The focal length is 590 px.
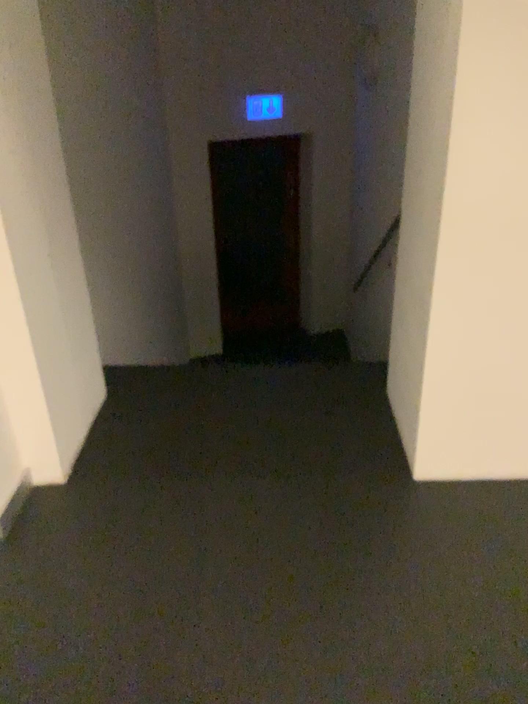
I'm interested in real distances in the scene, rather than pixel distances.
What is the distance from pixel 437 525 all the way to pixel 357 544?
274 millimetres

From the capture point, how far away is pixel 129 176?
12.9 ft

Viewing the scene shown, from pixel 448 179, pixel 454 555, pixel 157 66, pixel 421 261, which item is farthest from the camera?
pixel 157 66

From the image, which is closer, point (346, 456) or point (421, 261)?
point (421, 261)

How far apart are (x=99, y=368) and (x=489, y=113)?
1982 millimetres

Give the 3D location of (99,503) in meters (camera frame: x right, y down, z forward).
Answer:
(-0.55, 0.54, 2.00)

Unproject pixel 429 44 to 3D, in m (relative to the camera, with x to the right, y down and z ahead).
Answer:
(0.49, -0.89, 1.75)

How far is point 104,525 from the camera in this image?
1.91m

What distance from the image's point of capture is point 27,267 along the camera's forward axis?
1.82 m

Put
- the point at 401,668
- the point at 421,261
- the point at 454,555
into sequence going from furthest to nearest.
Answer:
the point at 421,261 > the point at 454,555 > the point at 401,668

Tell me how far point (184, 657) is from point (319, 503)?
2.21 feet

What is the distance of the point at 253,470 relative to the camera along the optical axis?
7.02 feet

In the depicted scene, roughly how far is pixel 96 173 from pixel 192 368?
3.85 ft

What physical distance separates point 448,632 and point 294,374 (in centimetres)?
141

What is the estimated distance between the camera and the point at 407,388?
2197 millimetres

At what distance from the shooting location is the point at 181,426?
7.88 ft

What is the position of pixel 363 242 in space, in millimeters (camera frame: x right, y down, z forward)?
(831, -849, 4926)

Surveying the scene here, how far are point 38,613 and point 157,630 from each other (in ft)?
1.12

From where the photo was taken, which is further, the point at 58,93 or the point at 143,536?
the point at 58,93

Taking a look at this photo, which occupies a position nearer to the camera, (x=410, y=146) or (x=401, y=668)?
(x=401, y=668)

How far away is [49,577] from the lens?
1734 millimetres

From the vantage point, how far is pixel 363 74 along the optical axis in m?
4.50

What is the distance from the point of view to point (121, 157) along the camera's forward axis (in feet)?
12.1
